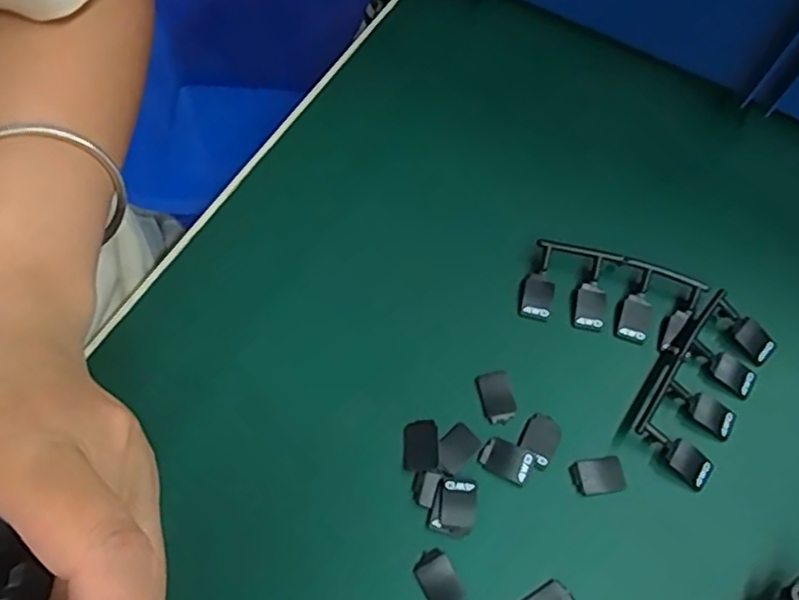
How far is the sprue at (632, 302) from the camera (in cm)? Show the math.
Edge pixels: (526, 276), (691, 315)
True span ≈ 6.1 cm
Span in pixels = sqrt((691 - 526)^2 + (315 - 276)^2) = 170 px
Focal length ≈ 660 px
Distance from the camera = focal length * true span / span in pixels = 660 * 6.1 / 170 = 23.7 cm
